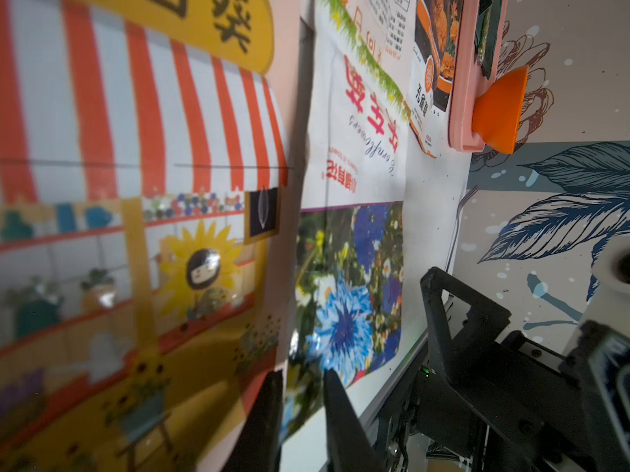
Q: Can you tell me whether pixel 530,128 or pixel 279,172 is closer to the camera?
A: pixel 279,172
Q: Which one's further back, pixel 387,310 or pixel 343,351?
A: pixel 387,310
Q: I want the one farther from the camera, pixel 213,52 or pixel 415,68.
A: pixel 415,68
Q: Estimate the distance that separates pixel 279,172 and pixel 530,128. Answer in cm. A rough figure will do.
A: 62
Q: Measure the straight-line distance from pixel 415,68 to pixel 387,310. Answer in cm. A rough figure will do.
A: 15
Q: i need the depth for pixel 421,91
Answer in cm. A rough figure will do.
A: 20
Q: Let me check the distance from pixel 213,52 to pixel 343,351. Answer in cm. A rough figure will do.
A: 11
